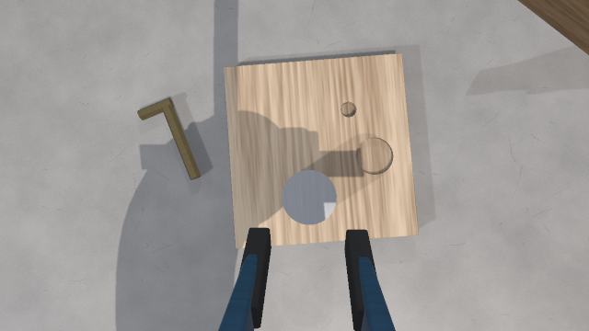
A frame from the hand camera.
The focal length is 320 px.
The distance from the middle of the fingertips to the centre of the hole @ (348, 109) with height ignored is 77 millimeters.
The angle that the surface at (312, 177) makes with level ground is 0 deg.
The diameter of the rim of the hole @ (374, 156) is 25 millimeters.
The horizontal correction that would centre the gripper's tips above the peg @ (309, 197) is 14 millimeters.
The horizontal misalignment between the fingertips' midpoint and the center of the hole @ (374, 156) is 61 millimeters.
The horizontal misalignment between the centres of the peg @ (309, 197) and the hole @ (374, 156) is 51 millimeters.
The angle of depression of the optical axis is 87 deg.
